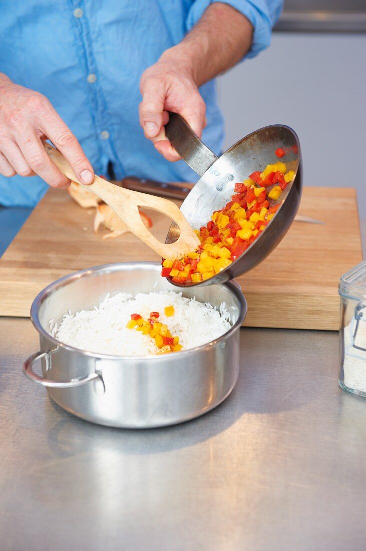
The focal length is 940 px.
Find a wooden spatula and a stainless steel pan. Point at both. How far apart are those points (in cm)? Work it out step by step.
Wooden spatula: pixel (131, 210), depth ≈ 95.3 cm
Stainless steel pan: pixel (132, 374), depth ≈ 81.5 cm
Offset across the image ≈ 15.1 cm
Depth offset = 95.3 - 81.5 = 13.8 cm
Distance = √(offset across the image² + depth offset²) = √(15.1² + 13.8²) = 20.5 cm
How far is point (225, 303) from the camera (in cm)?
95.2
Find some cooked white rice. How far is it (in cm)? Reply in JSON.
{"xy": [133, 342], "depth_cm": 90.2}
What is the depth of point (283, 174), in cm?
94.1
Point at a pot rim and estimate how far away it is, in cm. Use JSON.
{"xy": [116, 268], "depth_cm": 98.8}
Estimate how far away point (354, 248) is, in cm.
114.5
